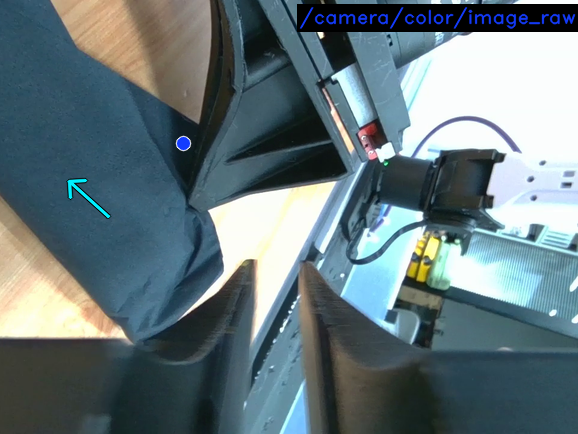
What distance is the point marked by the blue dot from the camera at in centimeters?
~18.1 cm
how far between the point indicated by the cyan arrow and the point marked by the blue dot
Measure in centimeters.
~5.7 cm
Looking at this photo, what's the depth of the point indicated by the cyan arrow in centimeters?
~13.8 cm
